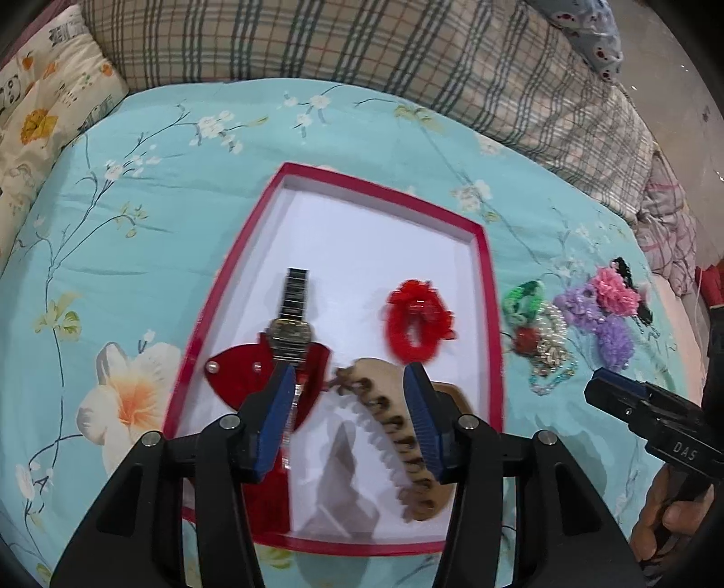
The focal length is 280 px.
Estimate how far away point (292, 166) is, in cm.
23.7
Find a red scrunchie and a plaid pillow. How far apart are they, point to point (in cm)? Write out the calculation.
Red scrunchie: at (416, 324), depth ≈ 20.6 cm
Plaid pillow: at (362, 59), depth ≈ 28.3 cm
Gap in the image plane ≈ 35.0 cm
Depth gap = 28.3 − 20.6 = 7.7 cm
Straight-line distance = √(gap in the image plane² + depth gap²) = √(35.0² + 7.7²) = 35.8 cm
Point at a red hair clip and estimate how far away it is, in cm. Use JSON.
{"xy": [239, 369], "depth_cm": 15.9}
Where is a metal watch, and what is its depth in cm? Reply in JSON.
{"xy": [292, 324], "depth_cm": 17.5}
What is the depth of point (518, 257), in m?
0.298
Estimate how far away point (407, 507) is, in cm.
14.3
